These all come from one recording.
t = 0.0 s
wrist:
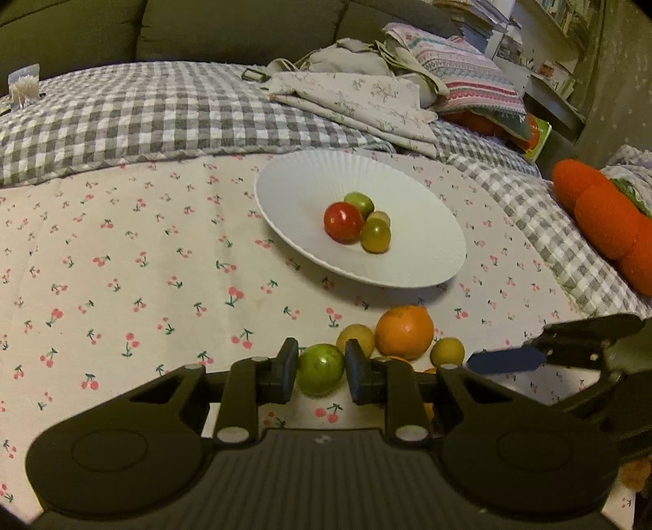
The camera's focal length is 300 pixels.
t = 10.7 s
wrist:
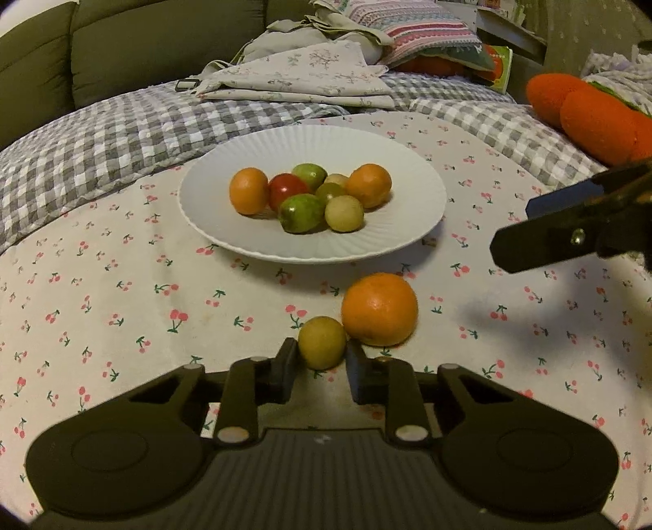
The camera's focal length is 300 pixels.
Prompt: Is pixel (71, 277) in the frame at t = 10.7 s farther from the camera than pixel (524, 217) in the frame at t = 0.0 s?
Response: no

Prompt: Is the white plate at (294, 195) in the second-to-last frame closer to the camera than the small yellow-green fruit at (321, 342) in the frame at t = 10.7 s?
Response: no

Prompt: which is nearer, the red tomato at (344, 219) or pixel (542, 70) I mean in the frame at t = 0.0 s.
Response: the red tomato at (344, 219)

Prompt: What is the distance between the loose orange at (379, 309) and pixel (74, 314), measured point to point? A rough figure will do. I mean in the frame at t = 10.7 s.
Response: roughly 22 cm

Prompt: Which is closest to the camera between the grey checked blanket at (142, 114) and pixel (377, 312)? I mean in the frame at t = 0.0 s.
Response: pixel (377, 312)

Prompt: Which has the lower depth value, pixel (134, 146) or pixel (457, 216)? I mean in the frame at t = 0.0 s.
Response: pixel (134, 146)

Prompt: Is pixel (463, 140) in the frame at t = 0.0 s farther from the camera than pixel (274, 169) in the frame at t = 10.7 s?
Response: yes

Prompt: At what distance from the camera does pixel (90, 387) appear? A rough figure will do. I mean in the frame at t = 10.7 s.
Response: roughly 14 cm

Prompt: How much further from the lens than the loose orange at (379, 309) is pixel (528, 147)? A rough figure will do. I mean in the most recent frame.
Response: roughly 15 cm

